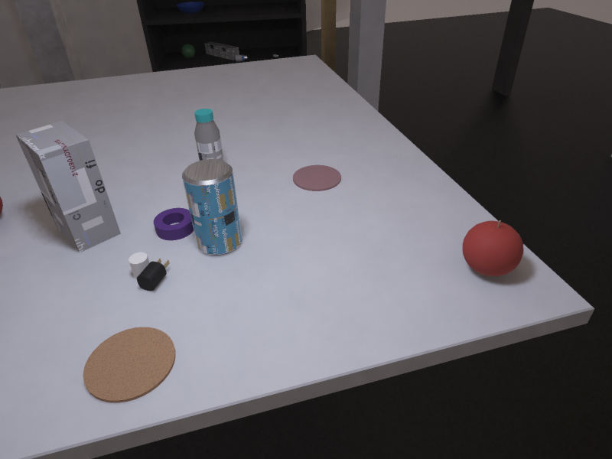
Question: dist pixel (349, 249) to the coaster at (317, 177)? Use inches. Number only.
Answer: 8

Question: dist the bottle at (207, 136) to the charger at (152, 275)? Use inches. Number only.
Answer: 11

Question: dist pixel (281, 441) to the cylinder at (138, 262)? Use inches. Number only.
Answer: 32

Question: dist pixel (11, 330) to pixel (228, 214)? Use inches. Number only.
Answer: 11

